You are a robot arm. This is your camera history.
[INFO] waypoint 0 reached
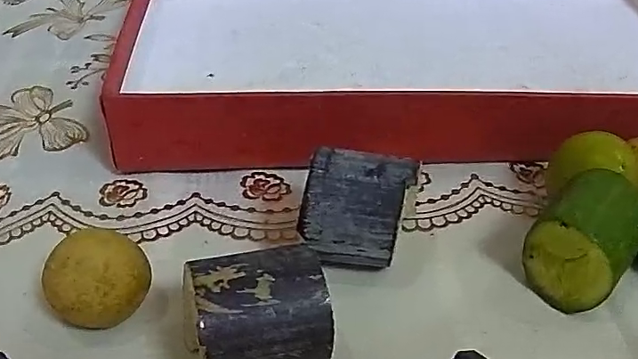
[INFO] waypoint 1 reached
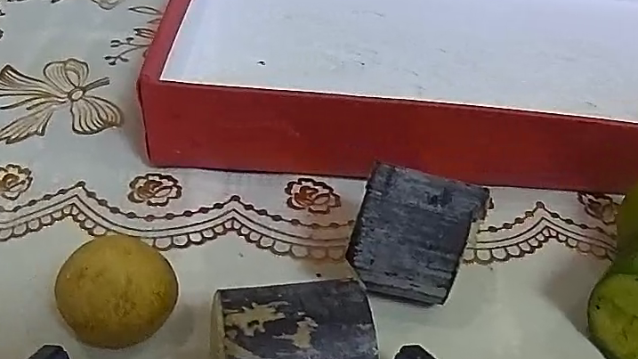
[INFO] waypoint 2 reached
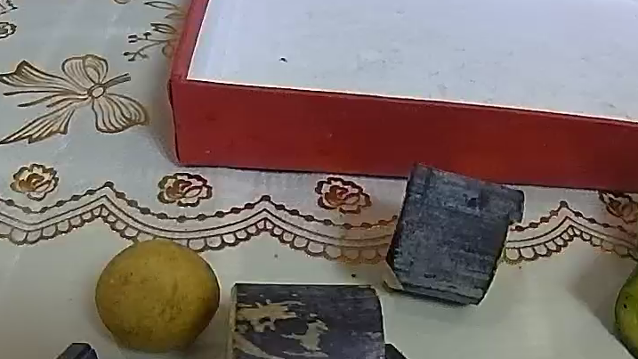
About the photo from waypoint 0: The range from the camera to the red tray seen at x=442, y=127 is 23.8 cm.
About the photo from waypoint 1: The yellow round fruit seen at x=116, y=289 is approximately 3.1 cm in width.
